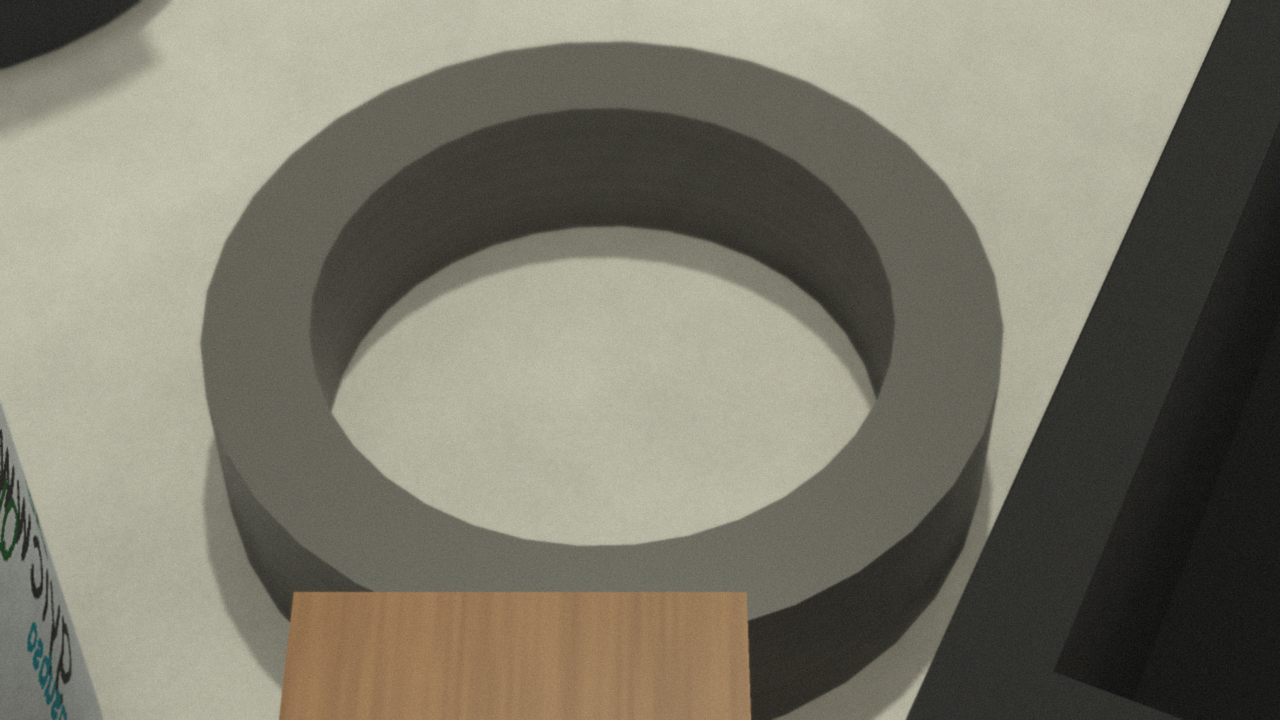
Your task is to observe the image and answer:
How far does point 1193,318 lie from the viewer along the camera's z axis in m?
0.180

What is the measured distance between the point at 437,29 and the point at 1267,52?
0.202 metres

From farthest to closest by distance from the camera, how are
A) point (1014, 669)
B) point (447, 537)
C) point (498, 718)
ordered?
point (447, 537) > point (498, 718) > point (1014, 669)

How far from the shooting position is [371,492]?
29.0 cm

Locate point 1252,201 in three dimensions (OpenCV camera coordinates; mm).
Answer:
(50, -13, 195)

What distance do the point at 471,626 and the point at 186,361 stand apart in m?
0.111

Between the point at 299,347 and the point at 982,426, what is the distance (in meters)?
0.087

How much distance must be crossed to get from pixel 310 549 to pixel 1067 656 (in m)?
0.136

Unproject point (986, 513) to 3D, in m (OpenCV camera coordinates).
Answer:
(0.046, 0.021, 0.317)

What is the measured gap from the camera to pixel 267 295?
1.020 feet

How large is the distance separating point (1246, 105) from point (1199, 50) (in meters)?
0.188

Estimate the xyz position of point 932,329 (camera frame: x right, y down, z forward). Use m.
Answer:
(0.038, -0.004, 0.307)

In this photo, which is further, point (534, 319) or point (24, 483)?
point (534, 319)

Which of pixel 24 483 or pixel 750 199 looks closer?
pixel 24 483

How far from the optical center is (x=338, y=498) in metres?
0.289

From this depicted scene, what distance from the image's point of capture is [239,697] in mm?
299

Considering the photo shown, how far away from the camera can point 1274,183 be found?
0.216 m

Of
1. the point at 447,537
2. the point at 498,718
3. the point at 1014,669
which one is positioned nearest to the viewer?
the point at 1014,669

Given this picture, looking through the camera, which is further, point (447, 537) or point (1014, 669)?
point (447, 537)

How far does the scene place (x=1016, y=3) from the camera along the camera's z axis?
0.384 meters

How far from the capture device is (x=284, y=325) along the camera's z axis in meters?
0.307

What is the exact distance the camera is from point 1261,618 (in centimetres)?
30.3

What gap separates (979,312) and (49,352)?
131 millimetres
